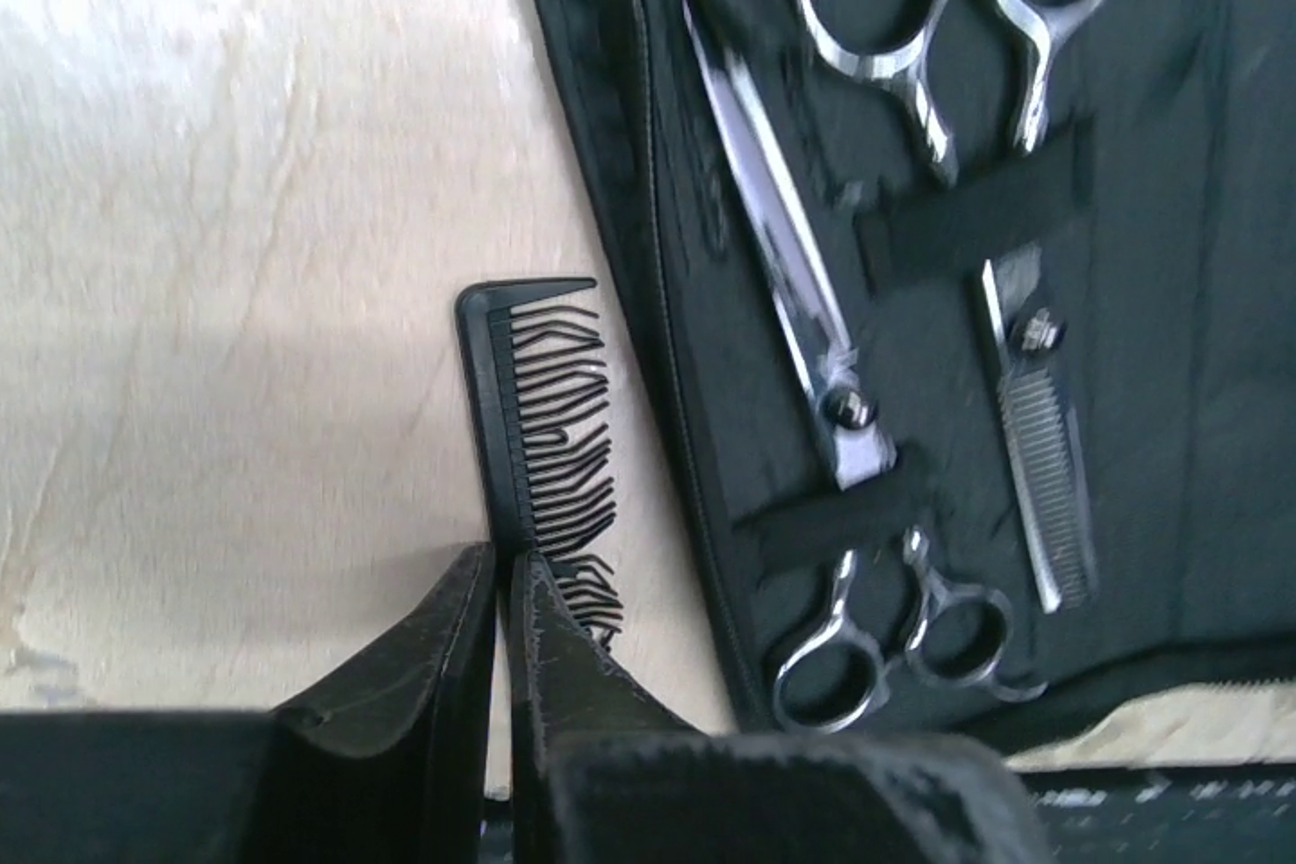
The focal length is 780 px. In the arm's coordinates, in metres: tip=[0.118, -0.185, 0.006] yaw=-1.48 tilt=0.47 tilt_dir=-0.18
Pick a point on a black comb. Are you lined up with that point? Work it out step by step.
Black comb: pixel (526, 414)
Spot straight below the gripper: (501, 558)
Error right in the image ~ 0.005 m
Error up in the image ~ 0.030 m
Image right, in the arm's axes = (cos(yaw), sin(yaw)) = (cos(-1.48), sin(-1.48)) = (0.091, -0.996)
Image up, in the arm's axes = (-sin(yaw), cos(yaw)) = (0.996, 0.091)
Move = error right * image right + error up * image up = 0.005 * (0.091, -0.996) + 0.030 * (0.996, 0.091) = (0.030, -0.002) m
Goal = tip + move = (0.118, -0.185) + (0.030, -0.002) = (0.148, -0.187) m
Distance to move = sqrt(0.030**2 + (-0.002)**2) = 0.030 m
Lined up (within 0.02 m)? 0.030 >= 0.02, so no
